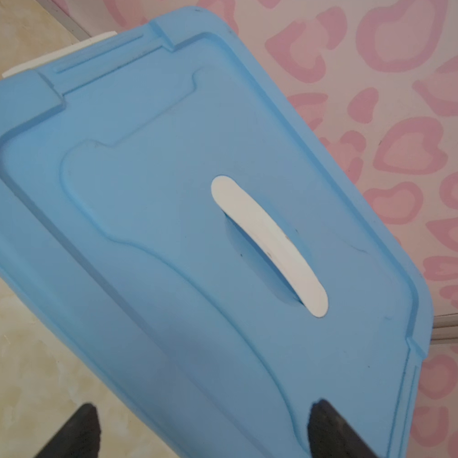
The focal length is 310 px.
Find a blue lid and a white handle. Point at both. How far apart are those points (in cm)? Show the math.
Blue lid: pixel (73, 162), depth ≈ 15.6 cm
White handle: pixel (242, 209), depth ≈ 20.1 cm
Offset across the image ≈ 9.4 cm
Depth offset = 20.1 - 15.6 = 4.5 cm
Total distance = sqrt(offset across the image^2 + depth offset^2) = sqrt(9.4^2 + 4.5^2) = 10.4 cm
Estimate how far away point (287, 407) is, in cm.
17.5
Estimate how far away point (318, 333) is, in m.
0.204
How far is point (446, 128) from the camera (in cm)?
32.3
